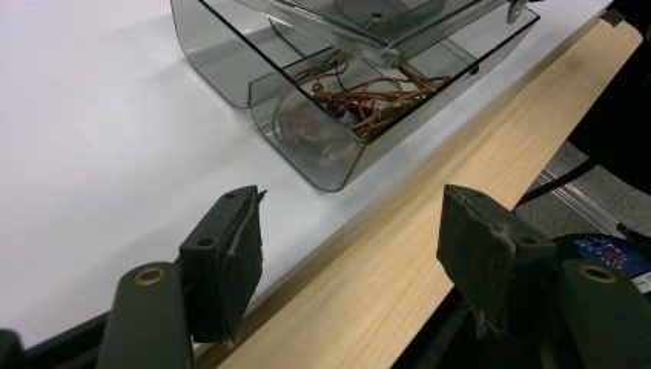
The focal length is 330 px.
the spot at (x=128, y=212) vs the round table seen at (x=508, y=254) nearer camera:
not in frame
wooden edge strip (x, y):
(x=430, y=231)
